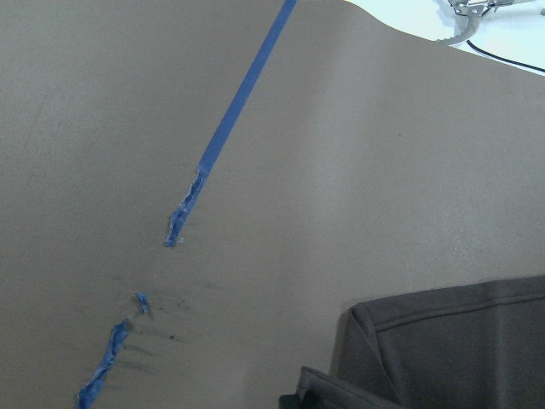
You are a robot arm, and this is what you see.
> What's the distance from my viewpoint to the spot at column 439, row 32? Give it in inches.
around 20.3 in
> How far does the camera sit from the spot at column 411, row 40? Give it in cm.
around 34.9 cm
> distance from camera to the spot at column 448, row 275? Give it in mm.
around 247 mm
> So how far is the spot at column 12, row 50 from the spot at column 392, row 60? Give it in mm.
around 302 mm
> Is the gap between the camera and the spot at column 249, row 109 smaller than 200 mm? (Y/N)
N
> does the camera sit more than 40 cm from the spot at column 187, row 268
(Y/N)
N
